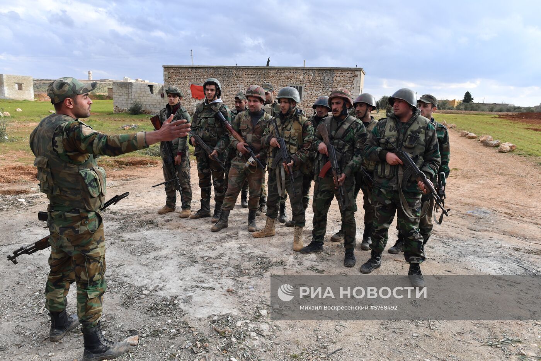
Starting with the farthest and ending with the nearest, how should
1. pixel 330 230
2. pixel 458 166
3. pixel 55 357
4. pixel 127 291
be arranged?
1. pixel 458 166
2. pixel 330 230
3. pixel 127 291
4. pixel 55 357

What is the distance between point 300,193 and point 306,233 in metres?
0.91

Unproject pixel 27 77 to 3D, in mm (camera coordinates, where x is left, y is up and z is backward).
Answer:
(26822, 11352, -37062)

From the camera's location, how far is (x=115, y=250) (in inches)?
176

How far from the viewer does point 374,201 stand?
13.3ft

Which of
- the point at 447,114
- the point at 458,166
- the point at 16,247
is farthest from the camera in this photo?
the point at 447,114

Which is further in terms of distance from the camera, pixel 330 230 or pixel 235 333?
pixel 330 230

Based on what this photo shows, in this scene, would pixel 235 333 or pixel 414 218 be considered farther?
pixel 414 218

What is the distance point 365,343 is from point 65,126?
9.75 feet

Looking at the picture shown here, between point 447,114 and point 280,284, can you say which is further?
point 447,114

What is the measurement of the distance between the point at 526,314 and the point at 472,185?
23.7 feet

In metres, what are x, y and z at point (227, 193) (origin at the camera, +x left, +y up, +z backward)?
(0.69, -0.20, -5.38)

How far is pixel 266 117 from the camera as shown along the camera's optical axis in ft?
17.5

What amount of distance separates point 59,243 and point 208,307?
1.45m

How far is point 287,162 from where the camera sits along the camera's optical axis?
4.64m

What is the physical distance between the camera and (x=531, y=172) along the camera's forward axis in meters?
11.0

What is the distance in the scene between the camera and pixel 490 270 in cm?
422

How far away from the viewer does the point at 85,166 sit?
2.63 metres

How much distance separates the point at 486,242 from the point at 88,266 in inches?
211

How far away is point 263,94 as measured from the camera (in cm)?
508

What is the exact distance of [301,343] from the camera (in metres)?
2.89

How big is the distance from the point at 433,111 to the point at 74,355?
17.1 feet

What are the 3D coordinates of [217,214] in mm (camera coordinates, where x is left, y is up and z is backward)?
(934, -609, -5945)
